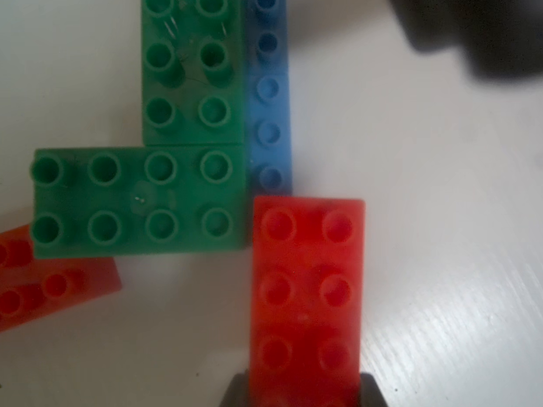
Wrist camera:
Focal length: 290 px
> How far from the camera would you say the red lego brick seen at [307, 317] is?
0.08 metres
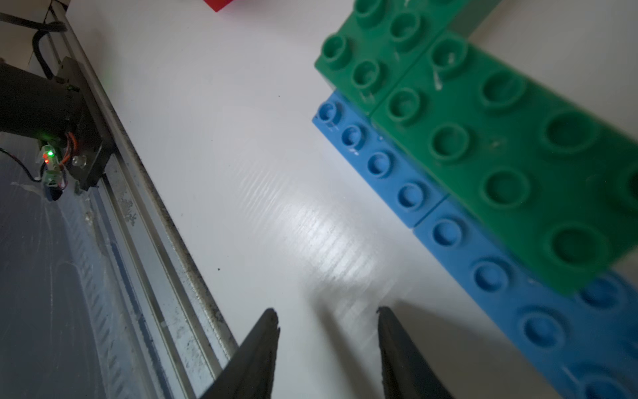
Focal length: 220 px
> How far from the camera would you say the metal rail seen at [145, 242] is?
0.18 metres
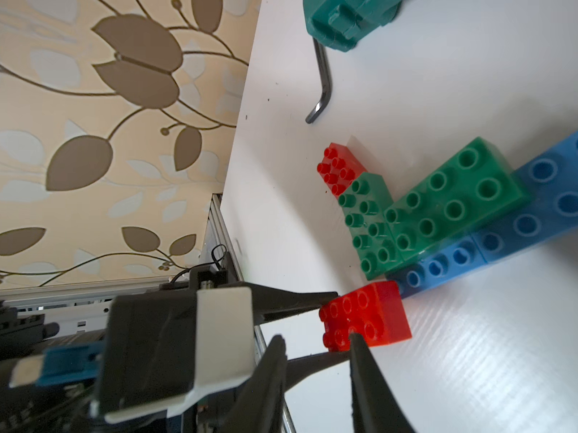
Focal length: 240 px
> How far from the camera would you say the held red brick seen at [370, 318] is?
0.14 metres
